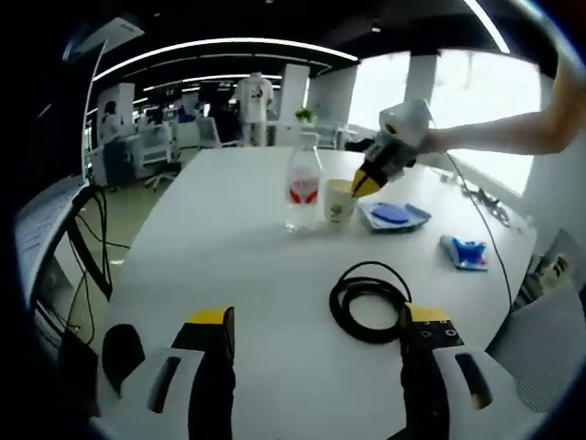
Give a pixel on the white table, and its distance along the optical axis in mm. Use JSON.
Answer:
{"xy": [229, 257], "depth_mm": 281}

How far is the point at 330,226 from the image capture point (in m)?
0.38

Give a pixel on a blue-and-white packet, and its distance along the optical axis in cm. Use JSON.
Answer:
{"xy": [464, 252], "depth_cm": 33.7}

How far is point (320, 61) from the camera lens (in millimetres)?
3948

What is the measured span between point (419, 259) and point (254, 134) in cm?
268.0

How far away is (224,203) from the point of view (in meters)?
0.42

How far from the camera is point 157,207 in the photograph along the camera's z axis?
1.190 feet

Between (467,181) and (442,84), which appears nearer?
(467,181)

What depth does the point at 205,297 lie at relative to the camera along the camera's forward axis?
0.690 ft

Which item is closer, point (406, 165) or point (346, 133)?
point (406, 165)

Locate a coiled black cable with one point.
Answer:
(368, 298)

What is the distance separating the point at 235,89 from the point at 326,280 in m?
2.78

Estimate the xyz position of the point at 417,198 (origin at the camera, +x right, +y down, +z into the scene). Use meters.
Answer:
(0.391, -0.101, 0.642)

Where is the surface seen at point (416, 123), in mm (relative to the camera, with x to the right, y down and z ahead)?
(151, -148, 225)

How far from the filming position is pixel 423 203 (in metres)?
0.60

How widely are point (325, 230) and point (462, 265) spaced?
1.022ft

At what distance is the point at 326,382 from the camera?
147 millimetres

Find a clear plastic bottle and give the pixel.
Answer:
(302, 188)

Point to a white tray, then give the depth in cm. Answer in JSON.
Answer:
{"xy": [417, 218], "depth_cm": 46.6}

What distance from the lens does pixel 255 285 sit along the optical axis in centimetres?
24.4

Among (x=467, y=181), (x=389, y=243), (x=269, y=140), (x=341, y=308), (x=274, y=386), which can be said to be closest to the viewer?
(x=274, y=386)

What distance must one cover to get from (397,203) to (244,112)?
2435 millimetres

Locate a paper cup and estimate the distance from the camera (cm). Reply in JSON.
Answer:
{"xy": [339, 202], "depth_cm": 34.4}
